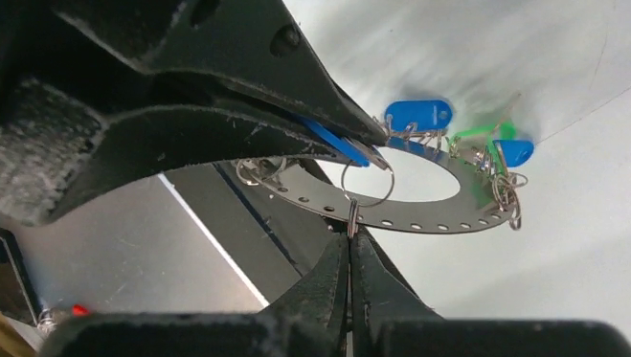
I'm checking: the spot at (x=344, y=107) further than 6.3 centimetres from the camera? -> yes
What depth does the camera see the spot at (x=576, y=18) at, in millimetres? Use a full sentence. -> The range from the camera to the spot at (x=576, y=18) is 246 millimetres.
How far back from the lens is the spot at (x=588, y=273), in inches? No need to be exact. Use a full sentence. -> In this image, the depth of the spot at (x=588, y=273) is roughly 12 inches.
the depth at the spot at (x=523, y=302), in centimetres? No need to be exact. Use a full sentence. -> The range from the camera to the spot at (x=523, y=302) is 33 centimetres.
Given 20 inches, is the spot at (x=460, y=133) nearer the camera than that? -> yes
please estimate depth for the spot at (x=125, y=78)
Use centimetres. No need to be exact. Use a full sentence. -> From the viewpoint of this photo, the spot at (x=125, y=78) is 6 centimetres away.
